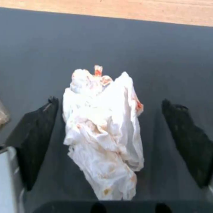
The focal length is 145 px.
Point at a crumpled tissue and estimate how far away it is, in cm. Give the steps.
Pixel: (104, 130)
Edge pixels: (65, 133), (140, 132)
Apparent size = √((140 - 65)² + (133 - 132)²) = 75 px
Physical size ≈ 4.9 cm
Distance from the camera = focal length · physical size / apparent size = 145 · 4.9 / 75 = 9.5 cm
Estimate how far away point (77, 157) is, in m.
0.08
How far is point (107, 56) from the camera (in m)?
0.15
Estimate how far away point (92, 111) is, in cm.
9.4
